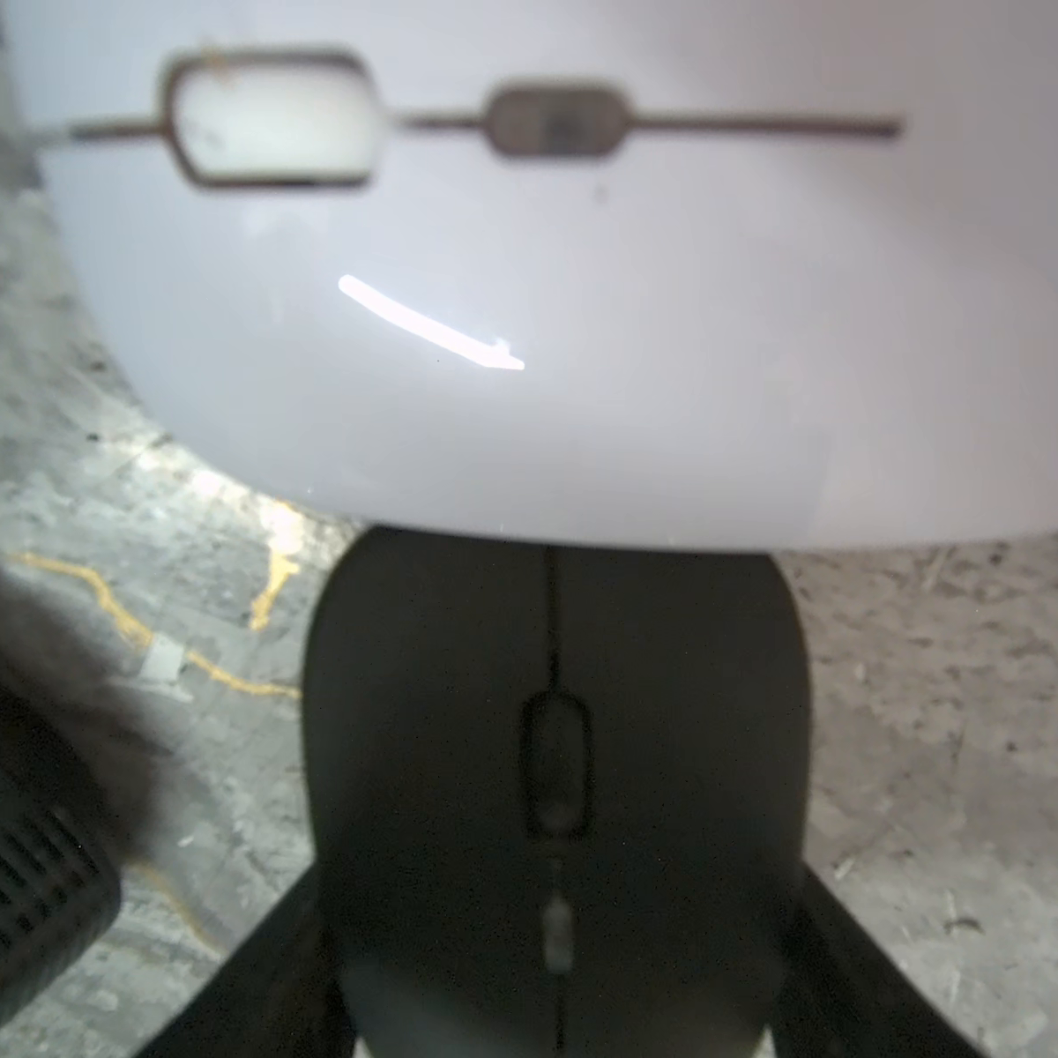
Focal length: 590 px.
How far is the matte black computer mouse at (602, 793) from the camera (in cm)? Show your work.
Actual span ≈ 5.6 cm
Edge pixels: (309, 793), (806, 793)
Apparent span = 806 - 309 = 497 px
Distance = focal length * actual span / apparent span = 590 * 5.6 / 497 = 6.6 cm
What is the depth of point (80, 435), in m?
0.07
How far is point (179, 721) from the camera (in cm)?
8.7
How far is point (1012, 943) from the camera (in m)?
0.11
